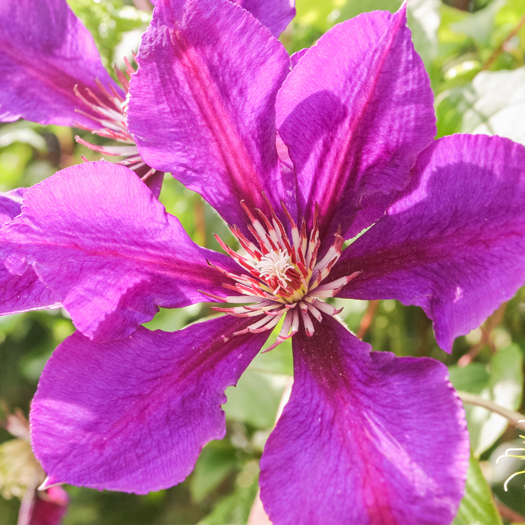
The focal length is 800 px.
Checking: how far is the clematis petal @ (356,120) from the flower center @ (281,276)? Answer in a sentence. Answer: The distance from the clematis petal @ (356,120) to the flower center @ (281,276) is 4.7 centimetres.
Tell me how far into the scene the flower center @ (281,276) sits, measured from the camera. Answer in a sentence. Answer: In this image, the depth of the flower center @ (281,276) is roughly 21.6 centimetres.
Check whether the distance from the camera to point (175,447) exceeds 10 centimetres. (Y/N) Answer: Y
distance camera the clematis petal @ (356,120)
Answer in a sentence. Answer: The depth of the clematis petal @ (356,120) is 19.6 centimetres.
